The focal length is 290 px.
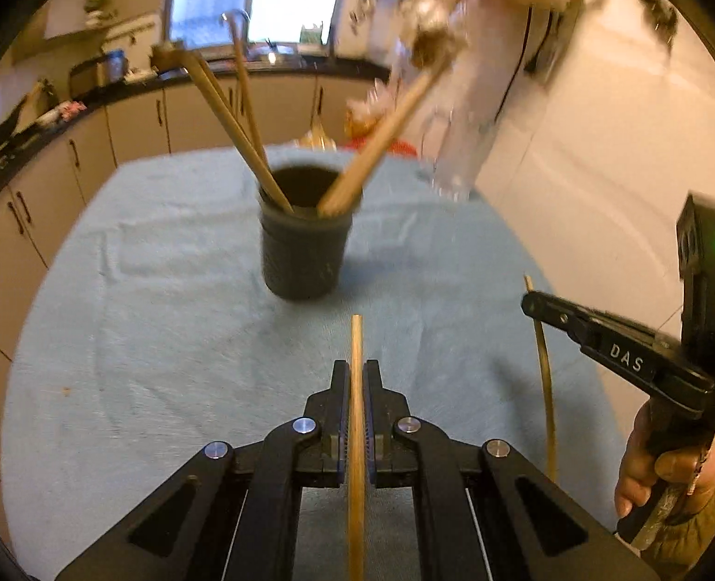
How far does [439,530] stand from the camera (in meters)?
0.041

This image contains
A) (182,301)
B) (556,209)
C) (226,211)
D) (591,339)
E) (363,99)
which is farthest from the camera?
(363,99)

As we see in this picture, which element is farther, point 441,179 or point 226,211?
point 441,179

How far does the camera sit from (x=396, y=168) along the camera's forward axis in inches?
19.28

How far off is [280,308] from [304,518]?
0.174 meters

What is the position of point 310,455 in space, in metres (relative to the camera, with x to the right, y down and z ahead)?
(-0.013, 0.046, 0.069)

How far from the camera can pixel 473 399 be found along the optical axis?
22.3 cm

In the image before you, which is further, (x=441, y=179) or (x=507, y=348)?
(x=441, y=179)

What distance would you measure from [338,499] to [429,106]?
1.064m

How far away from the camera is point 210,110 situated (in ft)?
3.323

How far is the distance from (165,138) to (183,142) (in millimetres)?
105

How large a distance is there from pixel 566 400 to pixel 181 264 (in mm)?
438

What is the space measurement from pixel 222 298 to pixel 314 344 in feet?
0.316

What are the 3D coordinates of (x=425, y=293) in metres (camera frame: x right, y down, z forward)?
(0.071, 0.003, 0.295)

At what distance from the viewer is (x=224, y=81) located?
92.7 cm

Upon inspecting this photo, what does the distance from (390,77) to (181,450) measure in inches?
58.16

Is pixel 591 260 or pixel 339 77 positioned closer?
pixel 591 260

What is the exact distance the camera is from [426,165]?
1.760 ft

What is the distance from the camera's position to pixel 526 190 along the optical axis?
51.7 cm

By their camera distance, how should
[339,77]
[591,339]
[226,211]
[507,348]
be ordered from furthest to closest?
[339,77] > [226,211] > [507,348] > [591,339]

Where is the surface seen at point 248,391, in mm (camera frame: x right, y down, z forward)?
(-82, 76, 194)

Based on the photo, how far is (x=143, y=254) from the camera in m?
0.253

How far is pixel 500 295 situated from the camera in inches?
12.48
